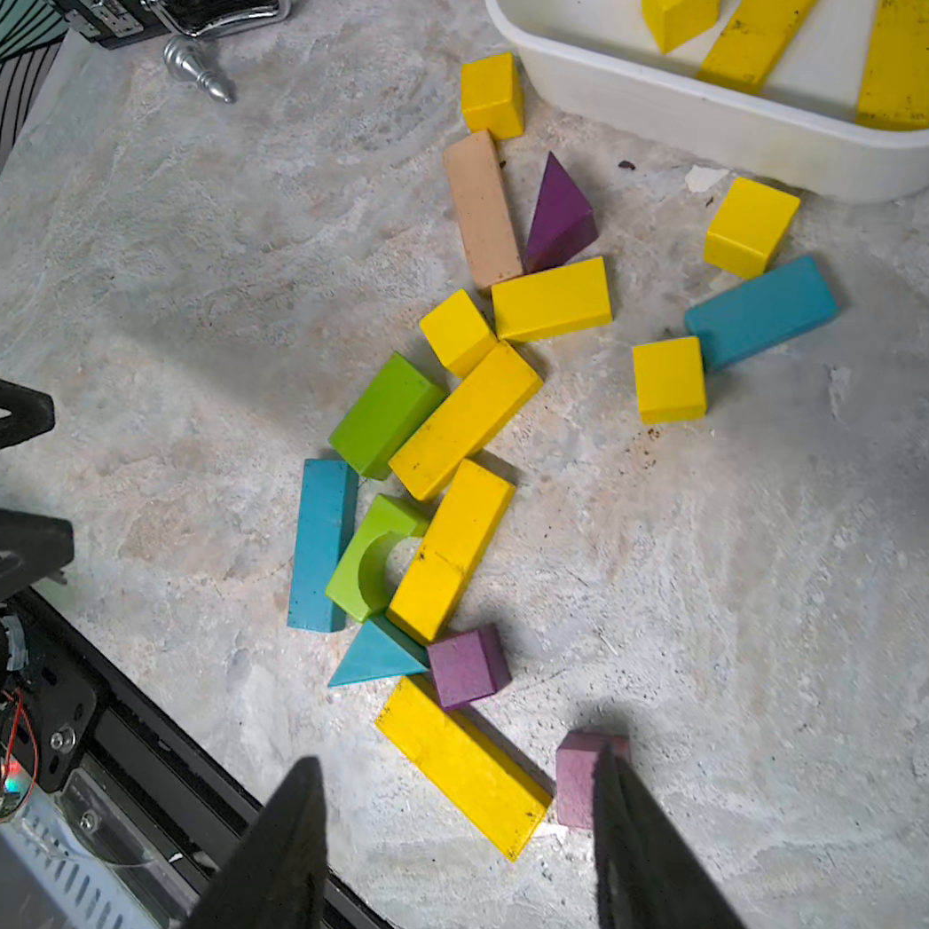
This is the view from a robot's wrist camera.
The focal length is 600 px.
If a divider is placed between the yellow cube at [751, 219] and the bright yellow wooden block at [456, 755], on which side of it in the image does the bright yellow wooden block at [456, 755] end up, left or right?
left
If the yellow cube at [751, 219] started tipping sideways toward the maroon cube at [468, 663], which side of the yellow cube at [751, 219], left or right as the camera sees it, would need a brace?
left
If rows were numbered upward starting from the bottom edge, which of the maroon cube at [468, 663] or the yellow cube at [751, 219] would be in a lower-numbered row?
the maroon cube
